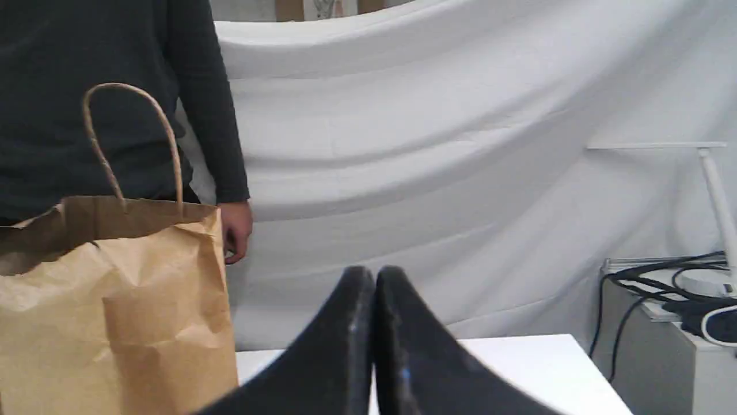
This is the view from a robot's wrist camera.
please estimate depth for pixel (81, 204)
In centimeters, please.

43.6 centimetres

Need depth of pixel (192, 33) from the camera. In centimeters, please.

81.2 centimetres

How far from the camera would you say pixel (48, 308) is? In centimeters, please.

25.9 centimetres

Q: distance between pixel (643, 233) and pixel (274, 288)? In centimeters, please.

88.5 centimetres

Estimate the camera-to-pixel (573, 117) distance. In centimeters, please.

116.8 centimetres

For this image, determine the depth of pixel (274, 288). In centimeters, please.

119.5 centimetres

